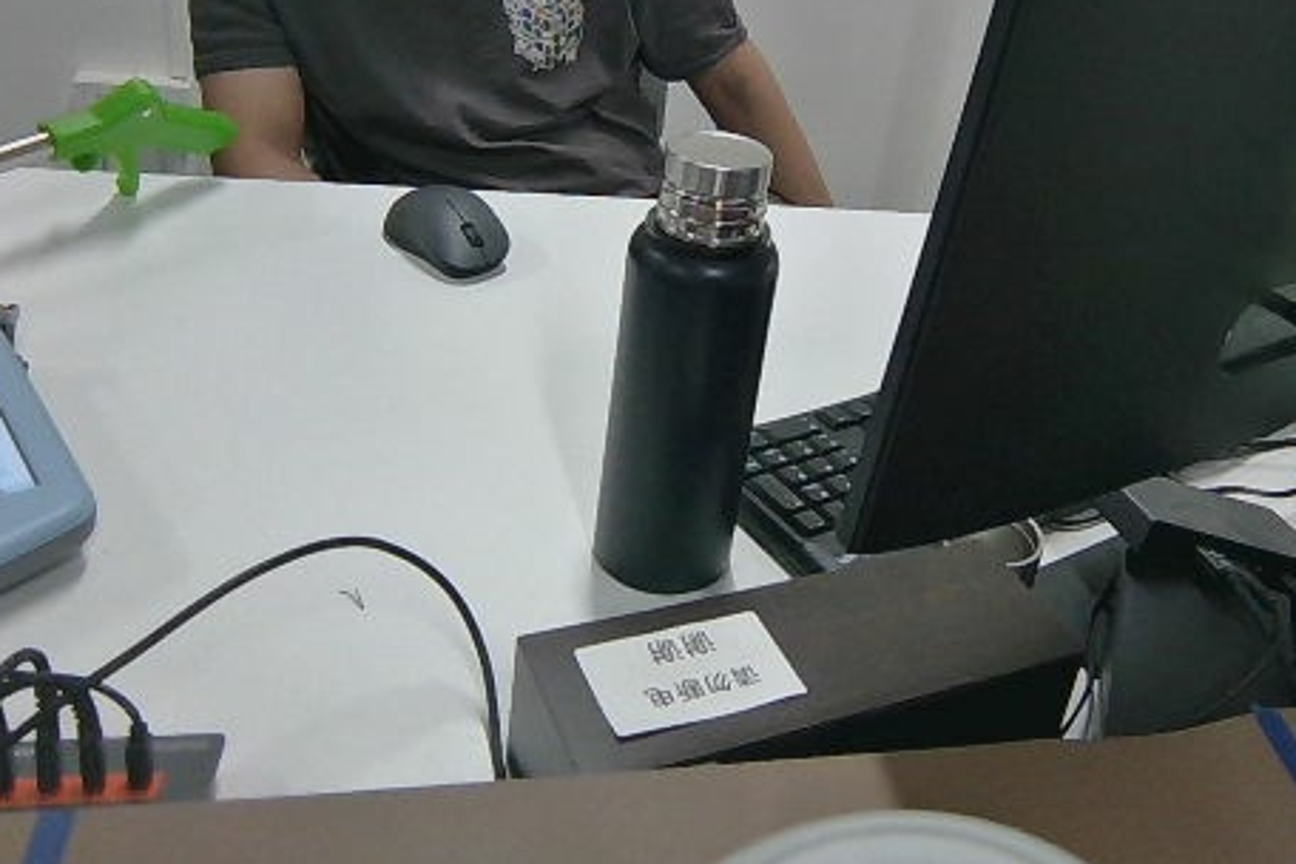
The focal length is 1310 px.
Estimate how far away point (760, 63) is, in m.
1.402
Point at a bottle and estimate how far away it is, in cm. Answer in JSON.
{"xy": [700, 288], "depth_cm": 58.0}
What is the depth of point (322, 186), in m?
1.007
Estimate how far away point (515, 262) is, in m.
0.946
